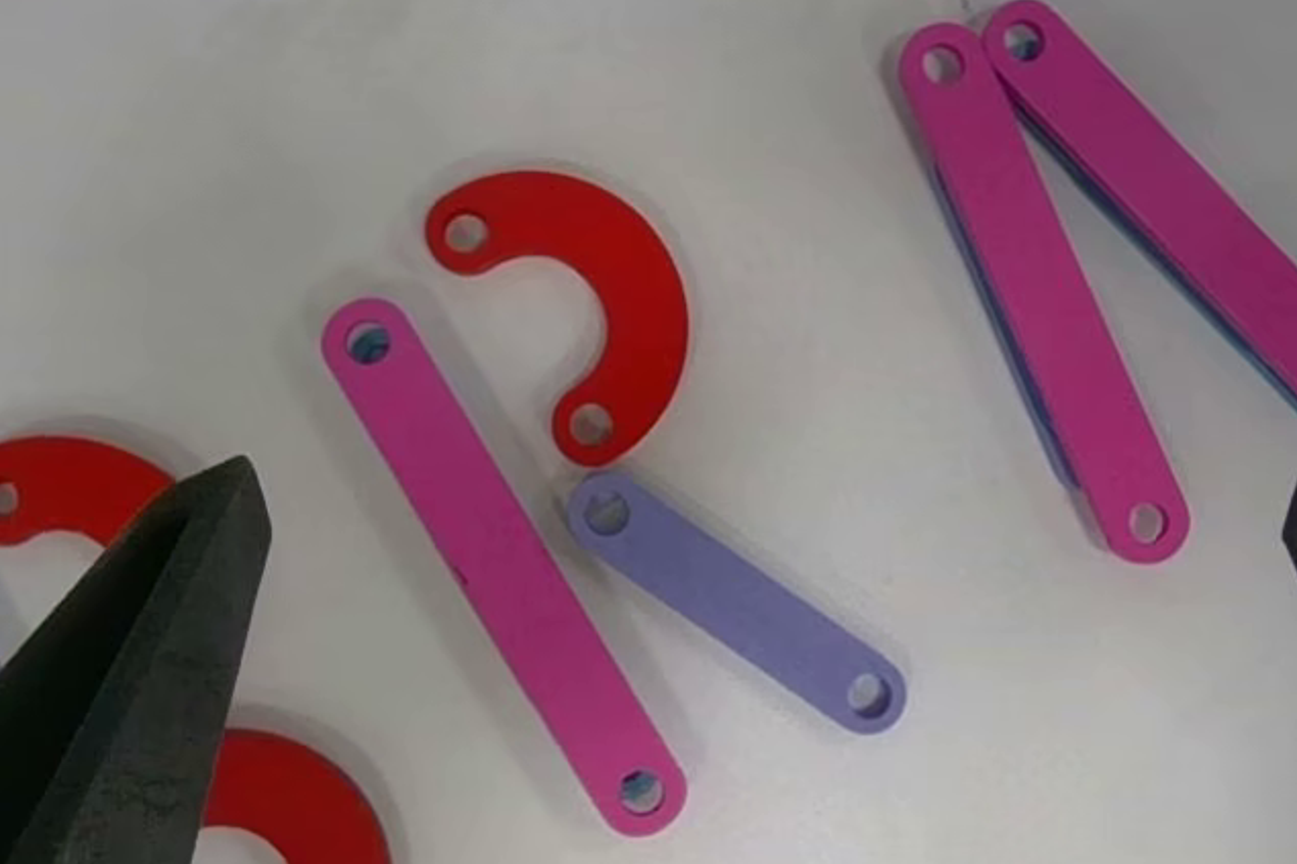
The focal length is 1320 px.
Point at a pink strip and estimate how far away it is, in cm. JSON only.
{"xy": [495, 552], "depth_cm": 28.5}
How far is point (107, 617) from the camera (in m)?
0.097
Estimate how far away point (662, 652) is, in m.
0.296
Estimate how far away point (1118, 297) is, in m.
0.308
